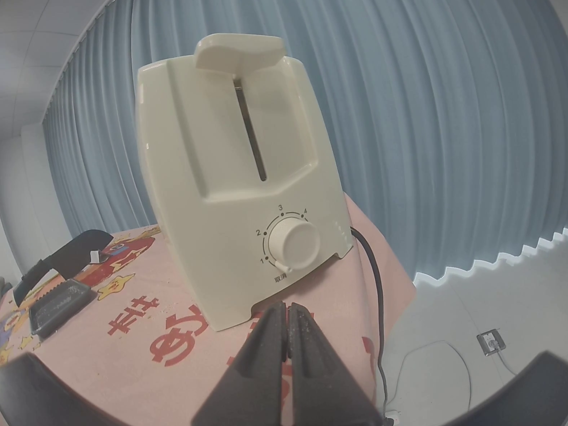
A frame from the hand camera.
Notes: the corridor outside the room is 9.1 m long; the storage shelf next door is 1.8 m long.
Planning a pinch grasp on the dial located at [293, 245]: how wide is it, in mm? A rough figure will do. Use a full sentence.
The dial located at [293, 245] is roughly 31 millimetres across.
How far off is the dial located at [293, 245] from whoever took this picture, in mm? A rough figure will do. Use a full sentence.
From where the picture was taken, the dial located at [293, 245] is about 102 millimetres away.
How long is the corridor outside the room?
The corridor outside the room is 9.1 m long.
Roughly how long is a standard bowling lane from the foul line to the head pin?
A standard bowling lane is about 18.3 metres (60 feet) from the foul line to the head pin.
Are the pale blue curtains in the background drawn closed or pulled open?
The pale blue curtains are drawn closed.
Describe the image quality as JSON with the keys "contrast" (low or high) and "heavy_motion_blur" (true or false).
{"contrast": "low", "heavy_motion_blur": false}
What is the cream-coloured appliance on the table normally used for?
Toasting bread
